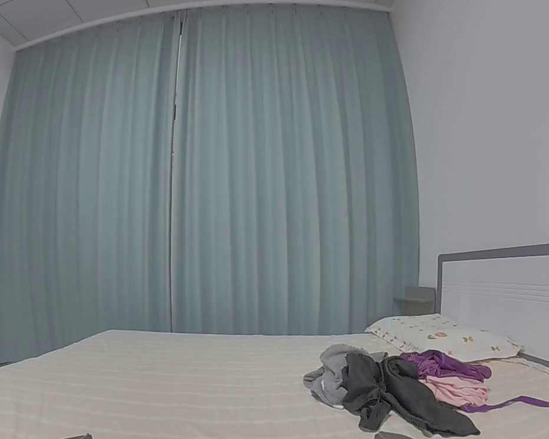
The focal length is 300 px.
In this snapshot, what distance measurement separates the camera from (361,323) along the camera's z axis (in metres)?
1.93

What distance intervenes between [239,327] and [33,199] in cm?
187.6

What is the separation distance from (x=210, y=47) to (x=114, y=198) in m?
1.35

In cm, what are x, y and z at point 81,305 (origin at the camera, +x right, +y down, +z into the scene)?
(-137.3, 56.0, 183.5)

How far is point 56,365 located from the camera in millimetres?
810

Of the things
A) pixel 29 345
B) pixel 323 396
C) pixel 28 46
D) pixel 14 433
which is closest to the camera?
pixel 14 433

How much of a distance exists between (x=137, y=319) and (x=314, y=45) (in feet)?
7.84

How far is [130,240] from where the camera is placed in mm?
1932

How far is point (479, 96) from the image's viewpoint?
1.41m

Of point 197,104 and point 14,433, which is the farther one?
point 197,104

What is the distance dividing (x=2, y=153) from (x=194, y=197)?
182.0 centimetres

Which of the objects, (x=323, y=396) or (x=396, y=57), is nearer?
(x=323, y=396)

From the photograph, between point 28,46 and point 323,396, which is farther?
point 28,46

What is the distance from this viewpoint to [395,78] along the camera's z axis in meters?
2.25

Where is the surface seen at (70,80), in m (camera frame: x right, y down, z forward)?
(-1.609, -1.236, 2.150)

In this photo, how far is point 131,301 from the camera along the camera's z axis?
1.86m

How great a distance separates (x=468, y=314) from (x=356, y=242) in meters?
0.84

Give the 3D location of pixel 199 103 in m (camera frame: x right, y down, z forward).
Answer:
(-0.511, -0.847, 2.132)

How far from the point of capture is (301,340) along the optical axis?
1479 millimetres

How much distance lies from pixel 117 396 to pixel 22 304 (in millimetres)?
1955

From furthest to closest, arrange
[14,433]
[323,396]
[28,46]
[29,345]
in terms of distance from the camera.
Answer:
[28,46], [29,345], [323,396], [14,433]

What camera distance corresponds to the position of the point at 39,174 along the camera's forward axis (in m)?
1.99

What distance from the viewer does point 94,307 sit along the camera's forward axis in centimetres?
183.8
